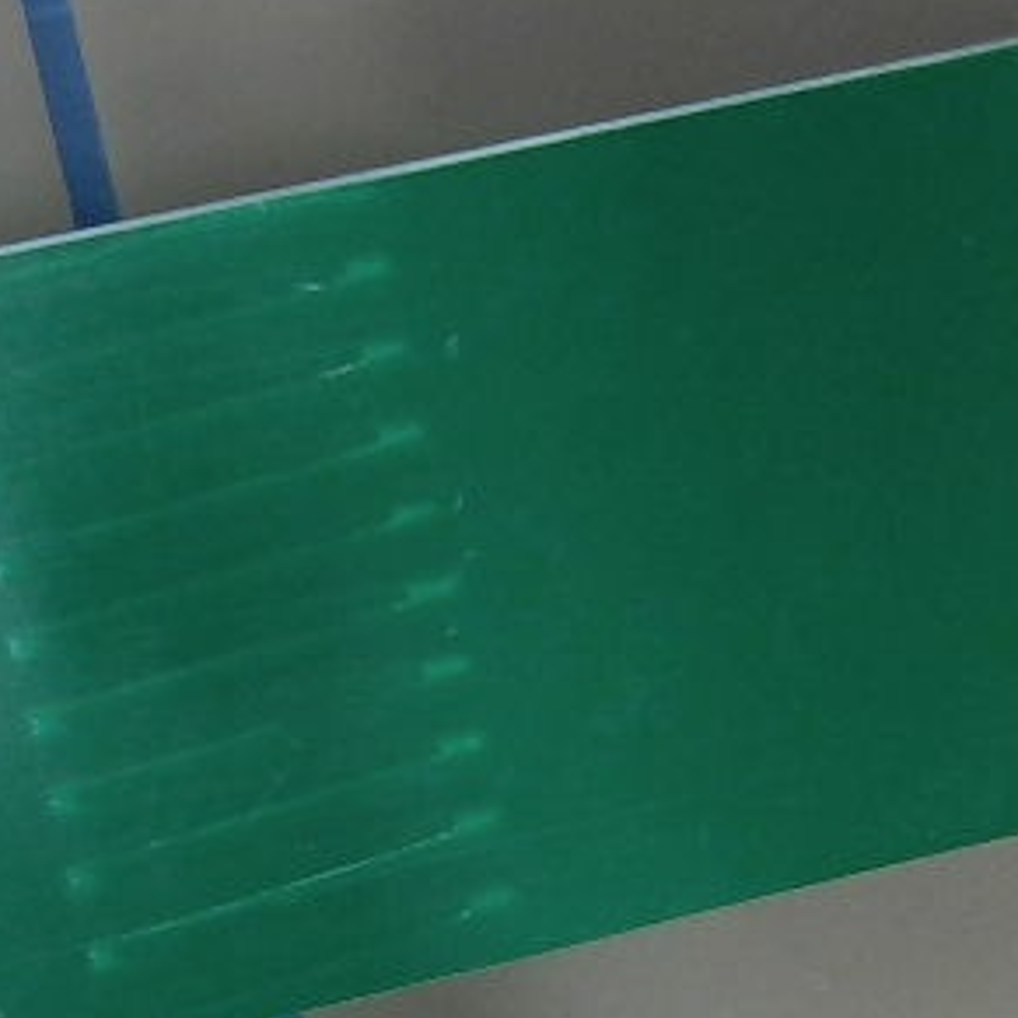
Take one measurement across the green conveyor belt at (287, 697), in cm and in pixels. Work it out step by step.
Physical size: about 14.8 cm
Edges: (182, 217), (353, 996)
Size in the image = sqrt((353 - 182)^2 + (996 - 217)^2) = 798 px
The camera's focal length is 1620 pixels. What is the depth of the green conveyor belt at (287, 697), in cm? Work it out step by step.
Depth = focal length * physical size / size in the image = 1620 * 14.8 / 798 = 30.0 cm
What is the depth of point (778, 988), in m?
0.399
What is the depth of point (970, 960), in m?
0.405
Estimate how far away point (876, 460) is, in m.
0.308
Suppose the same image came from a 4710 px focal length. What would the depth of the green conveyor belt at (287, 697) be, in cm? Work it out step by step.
Depth = focal length * physical size / size in the image = 4710 * 14.8 / 798 = 87.4 cm
